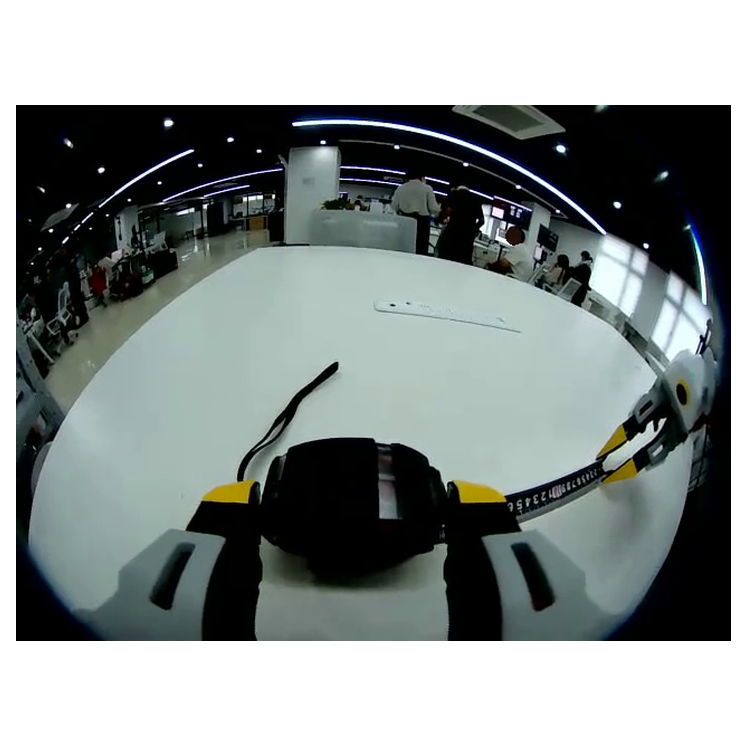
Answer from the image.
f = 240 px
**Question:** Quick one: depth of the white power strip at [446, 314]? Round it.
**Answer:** 15 in.

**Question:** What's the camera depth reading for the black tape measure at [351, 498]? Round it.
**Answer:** 3 in.

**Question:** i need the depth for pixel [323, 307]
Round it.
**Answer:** 14 in.

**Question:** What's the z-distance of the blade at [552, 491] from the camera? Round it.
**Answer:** 5 in.

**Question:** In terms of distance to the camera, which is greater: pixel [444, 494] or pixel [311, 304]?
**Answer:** Pixel [311, 304].

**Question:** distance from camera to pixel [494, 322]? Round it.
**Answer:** 16 in.

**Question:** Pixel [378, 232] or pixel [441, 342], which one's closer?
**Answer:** Pixel [441, 342].

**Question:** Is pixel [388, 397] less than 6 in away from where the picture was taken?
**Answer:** No.

